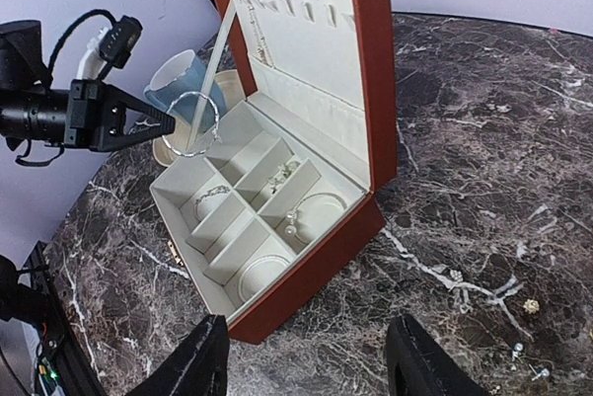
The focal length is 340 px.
- What distance along the pointing axis separates the jaws from the box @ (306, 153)? Roughly is fine.
- 25 centimetres forward.
